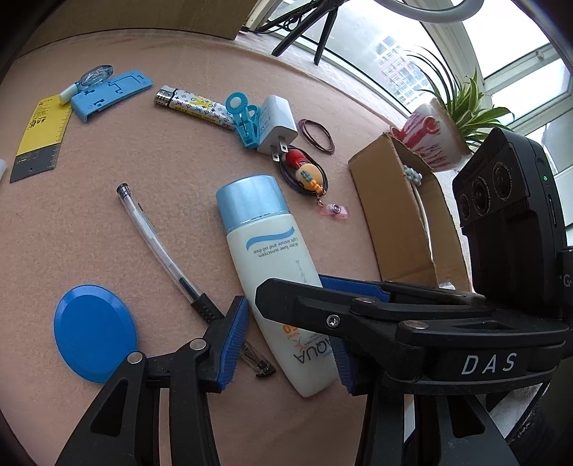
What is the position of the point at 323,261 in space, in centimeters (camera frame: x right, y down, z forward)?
(3.0, 1.4, 18.0)

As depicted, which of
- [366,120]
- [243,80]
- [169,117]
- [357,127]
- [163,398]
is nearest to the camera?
[163,398]

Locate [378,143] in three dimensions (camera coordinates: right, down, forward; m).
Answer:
(0.101, -0.111, 0.211)

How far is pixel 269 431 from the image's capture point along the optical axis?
0.107 metres

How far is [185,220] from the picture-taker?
128 mm

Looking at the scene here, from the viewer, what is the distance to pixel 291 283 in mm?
94

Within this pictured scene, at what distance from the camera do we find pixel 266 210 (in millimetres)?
121

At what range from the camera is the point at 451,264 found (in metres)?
0.275

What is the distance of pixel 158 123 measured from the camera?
5.27 inches

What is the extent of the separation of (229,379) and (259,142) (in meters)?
0.169

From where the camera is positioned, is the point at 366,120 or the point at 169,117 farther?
the point at 366,120

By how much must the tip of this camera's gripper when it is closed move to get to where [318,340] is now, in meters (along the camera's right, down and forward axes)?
(0.018, 0.021, -0.012)

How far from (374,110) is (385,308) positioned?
0.528 meters

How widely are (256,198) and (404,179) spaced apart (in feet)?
0.493

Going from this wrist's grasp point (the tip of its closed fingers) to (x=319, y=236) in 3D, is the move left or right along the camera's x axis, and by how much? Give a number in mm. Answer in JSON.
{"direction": "right", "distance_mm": 28}

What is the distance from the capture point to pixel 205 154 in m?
0.150

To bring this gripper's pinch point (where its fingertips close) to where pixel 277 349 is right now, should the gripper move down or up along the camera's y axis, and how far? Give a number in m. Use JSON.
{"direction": "down", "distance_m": 0.028}

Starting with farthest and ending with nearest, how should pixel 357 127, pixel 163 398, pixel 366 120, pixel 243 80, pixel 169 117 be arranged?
pixel 366 120, pixel 357 127, pixel 243 80, pixel 169 117, pixel 163 398

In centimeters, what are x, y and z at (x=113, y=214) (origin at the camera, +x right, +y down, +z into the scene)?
(-10.5, -1.8, 10.1)

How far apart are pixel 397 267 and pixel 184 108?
243 millimetres

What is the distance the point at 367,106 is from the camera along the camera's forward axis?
0.411 meters

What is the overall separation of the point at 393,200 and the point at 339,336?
0.562ft

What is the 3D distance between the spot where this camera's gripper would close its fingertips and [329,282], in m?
0.028

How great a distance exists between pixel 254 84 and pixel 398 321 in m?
0.277

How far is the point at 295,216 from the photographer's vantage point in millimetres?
179

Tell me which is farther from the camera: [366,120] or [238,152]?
[366,120]
